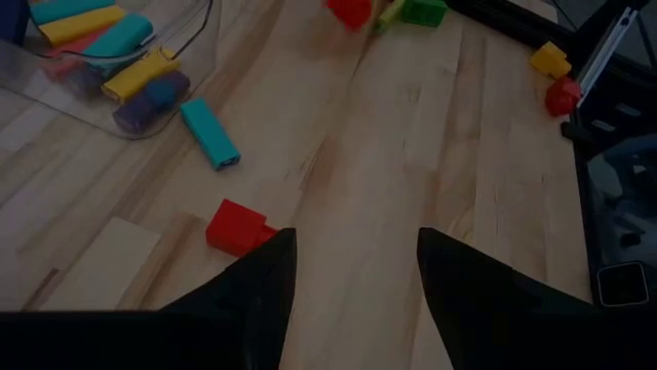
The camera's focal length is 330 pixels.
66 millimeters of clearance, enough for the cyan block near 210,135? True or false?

true

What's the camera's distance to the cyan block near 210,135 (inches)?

roughly 12.3 inches

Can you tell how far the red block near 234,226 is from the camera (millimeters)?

roughly 260 millimeters

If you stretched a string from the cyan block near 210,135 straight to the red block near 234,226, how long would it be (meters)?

roughly 0.103 meters

